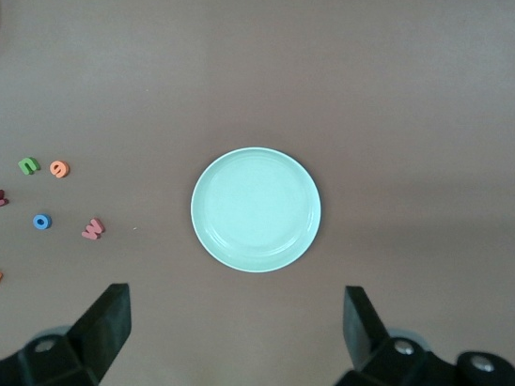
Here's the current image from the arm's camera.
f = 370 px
### Is the pale mint-green round plate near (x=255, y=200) at a distance of less than 100 centimetres from the tips of the gripper fingers? Reply YES or NO.
YES

